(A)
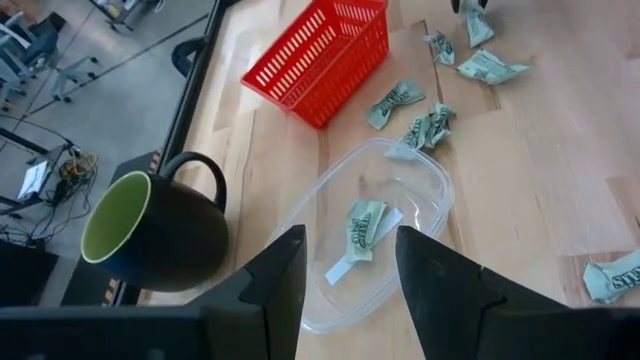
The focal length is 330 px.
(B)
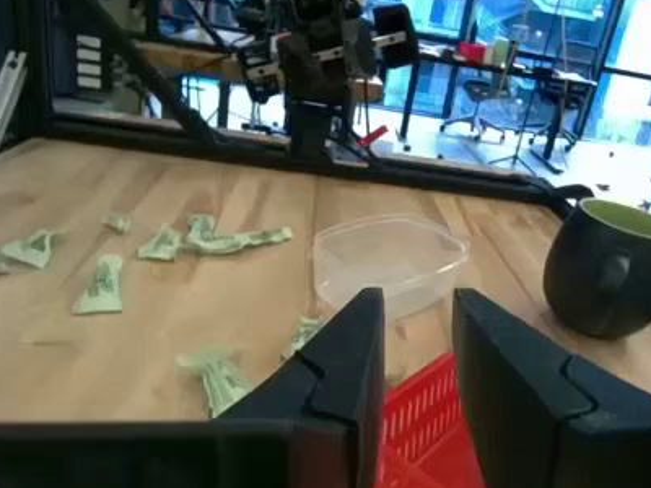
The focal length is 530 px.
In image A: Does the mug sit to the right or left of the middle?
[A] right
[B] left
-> B
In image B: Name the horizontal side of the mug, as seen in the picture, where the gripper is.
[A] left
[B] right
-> A
